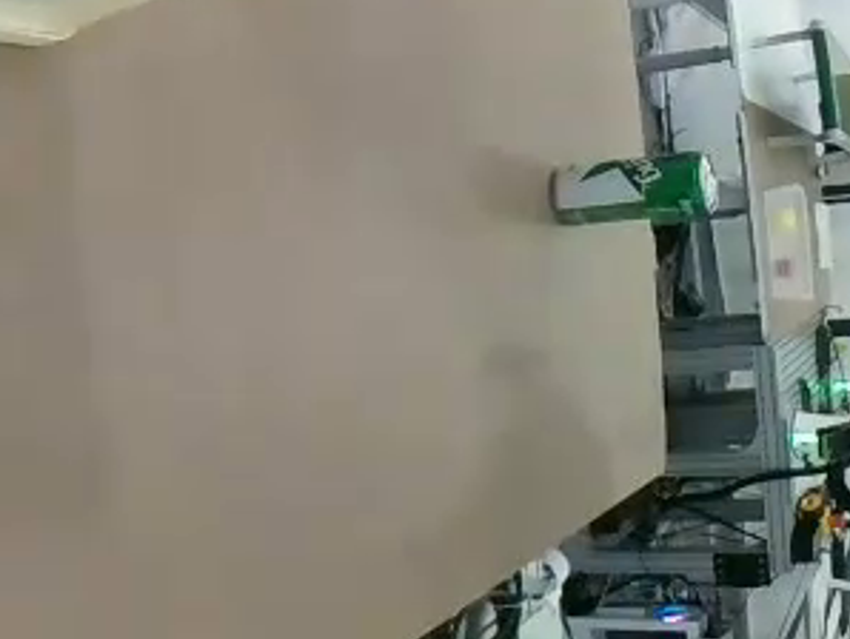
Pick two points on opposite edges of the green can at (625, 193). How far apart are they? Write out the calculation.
Real span ≈ 13.8 cm
Edge pixels: (554, 200), (714, 185)
Span in the image = √((714 − 554)² + (200 − 185)²) = 161 px
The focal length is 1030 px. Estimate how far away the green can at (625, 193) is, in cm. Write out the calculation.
Distance from the camera = focal length × real span / span in the image = 1030 × 13.8 / 161 = 88.3 cm
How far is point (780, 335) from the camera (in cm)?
249.1
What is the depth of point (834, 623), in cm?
272.9
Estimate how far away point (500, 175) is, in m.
0.768
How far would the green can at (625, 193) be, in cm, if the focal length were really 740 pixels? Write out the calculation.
Distance from the camera = focal length × real span / span in the image = 740 × 13.8 / 161 = 63.4 cm
